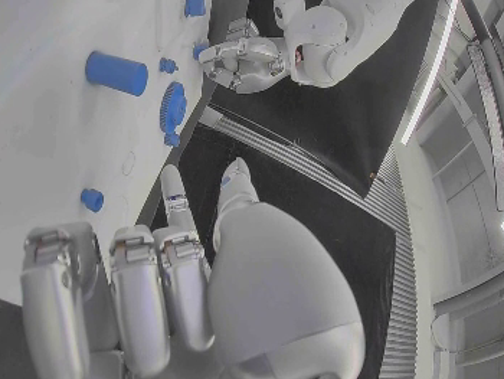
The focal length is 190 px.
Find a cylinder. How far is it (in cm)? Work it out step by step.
Location: (126, 75)
Endpoints: (112, 86), (120, 58)
Size in the image = sqrt((120 - 112)^2 + (86 - 58)^2) = 29 px
Physical size ≈ 1.5 cm
Distance from the camera = focal length * physical size / size in the image = 190 * 1.5 / 29 = 9.8 cm
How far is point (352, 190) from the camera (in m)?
1.307
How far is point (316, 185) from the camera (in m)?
1.206
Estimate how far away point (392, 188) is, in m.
1.465
